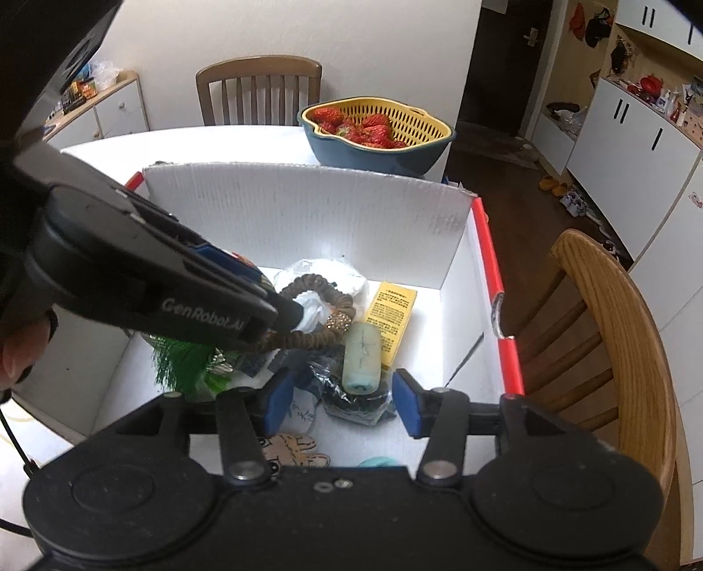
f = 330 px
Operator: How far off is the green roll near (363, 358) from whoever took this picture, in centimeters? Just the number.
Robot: 19.6
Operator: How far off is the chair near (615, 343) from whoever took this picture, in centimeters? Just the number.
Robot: 30.3
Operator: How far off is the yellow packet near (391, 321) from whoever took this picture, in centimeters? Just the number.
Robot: 24.0
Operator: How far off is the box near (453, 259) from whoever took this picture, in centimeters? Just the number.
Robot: 26.9
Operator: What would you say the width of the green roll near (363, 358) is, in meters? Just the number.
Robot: 0.023
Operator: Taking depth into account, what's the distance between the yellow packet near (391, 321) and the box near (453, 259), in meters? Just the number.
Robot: 0.082
